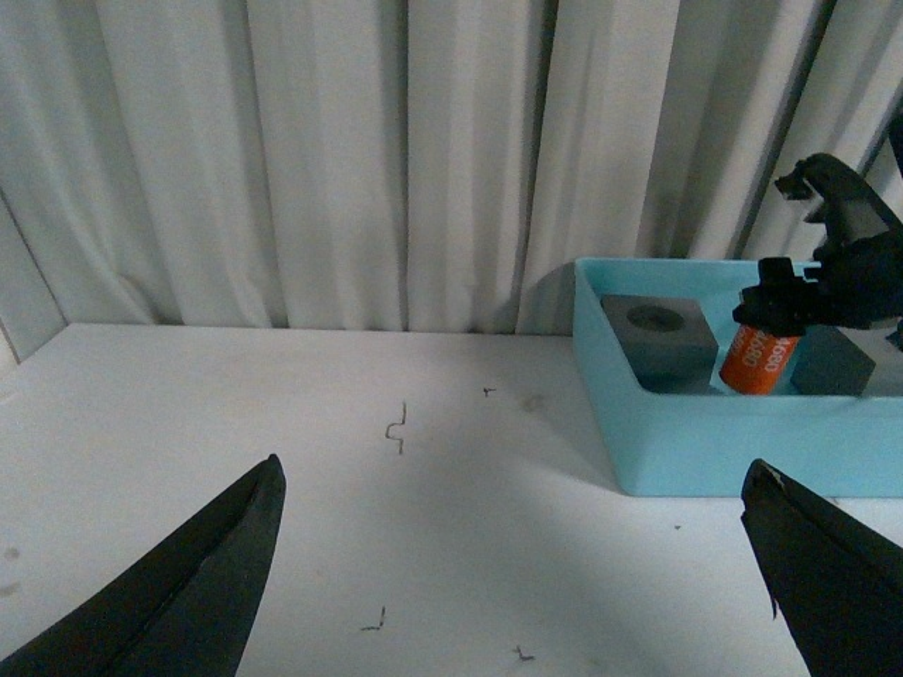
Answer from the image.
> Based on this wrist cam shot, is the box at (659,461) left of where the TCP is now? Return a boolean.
False
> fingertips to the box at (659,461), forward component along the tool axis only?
About 9.2 in.
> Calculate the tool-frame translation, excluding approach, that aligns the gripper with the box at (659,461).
5.6 in right, 8.1 in down.
